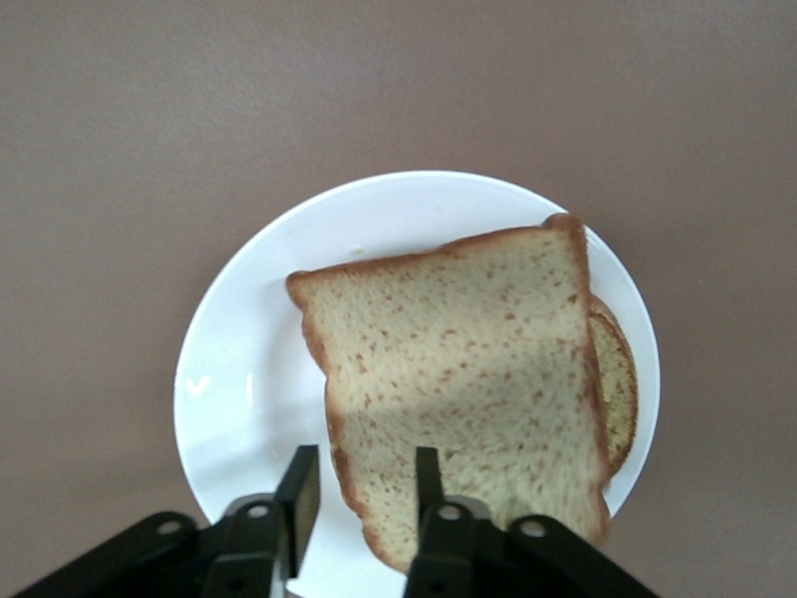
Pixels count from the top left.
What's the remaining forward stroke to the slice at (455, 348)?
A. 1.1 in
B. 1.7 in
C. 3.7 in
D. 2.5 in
A. 1.1 in
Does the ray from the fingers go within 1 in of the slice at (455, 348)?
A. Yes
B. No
B. No
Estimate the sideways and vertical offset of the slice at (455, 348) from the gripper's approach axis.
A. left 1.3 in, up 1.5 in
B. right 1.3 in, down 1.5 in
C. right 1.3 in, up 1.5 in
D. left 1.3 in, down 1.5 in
C. right 1.3 in, up 1.5 in
